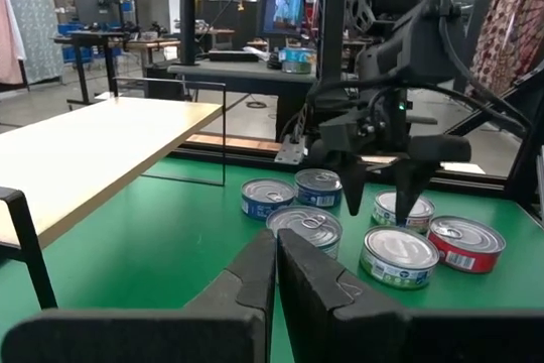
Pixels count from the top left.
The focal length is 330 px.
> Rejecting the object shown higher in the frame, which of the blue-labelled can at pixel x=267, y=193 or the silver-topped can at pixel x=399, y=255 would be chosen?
the silver-topped can
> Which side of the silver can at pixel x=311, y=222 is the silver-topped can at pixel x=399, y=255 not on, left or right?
left
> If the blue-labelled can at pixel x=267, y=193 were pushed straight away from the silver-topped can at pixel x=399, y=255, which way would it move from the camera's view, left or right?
left
